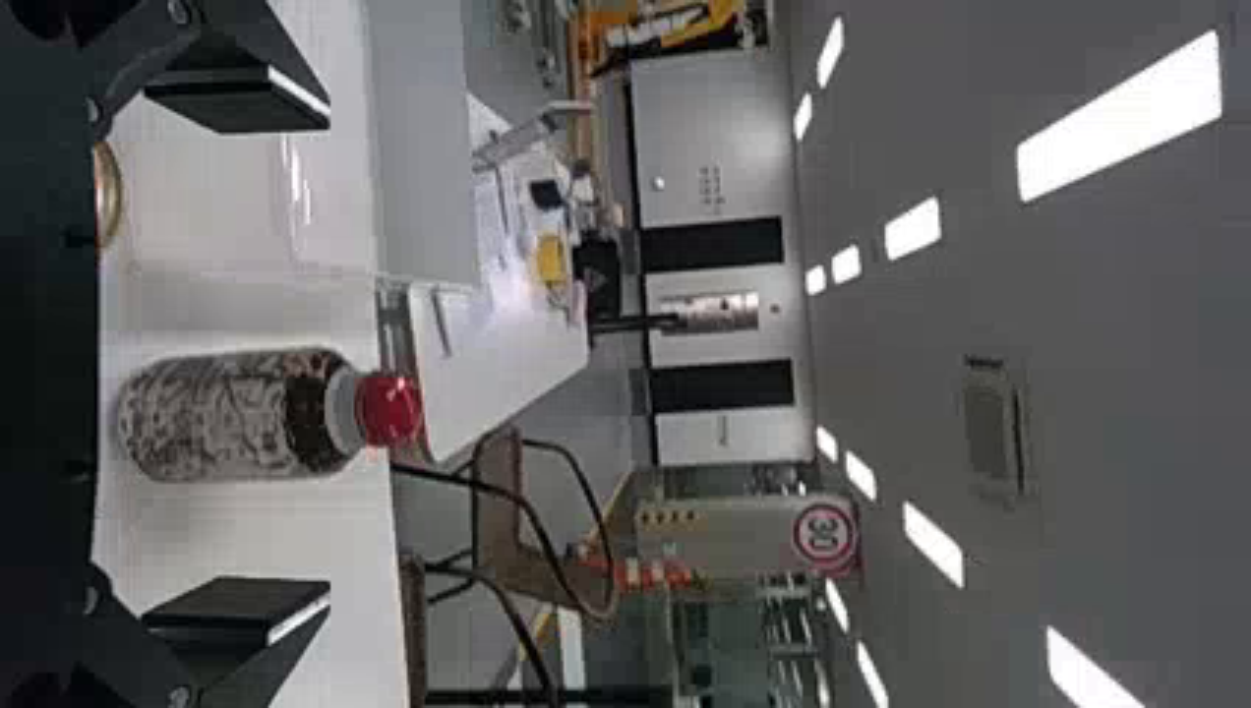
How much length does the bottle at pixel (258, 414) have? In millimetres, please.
About 141mm.

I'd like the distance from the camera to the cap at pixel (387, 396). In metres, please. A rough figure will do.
Depth: 0.31m.

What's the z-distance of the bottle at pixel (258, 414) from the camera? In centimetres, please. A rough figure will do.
Looks like 29cm.

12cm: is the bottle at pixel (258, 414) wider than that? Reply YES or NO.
NO

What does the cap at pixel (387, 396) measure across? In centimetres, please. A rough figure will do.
I'd say 3cm.

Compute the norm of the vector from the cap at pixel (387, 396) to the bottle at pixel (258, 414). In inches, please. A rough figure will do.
2in or so.

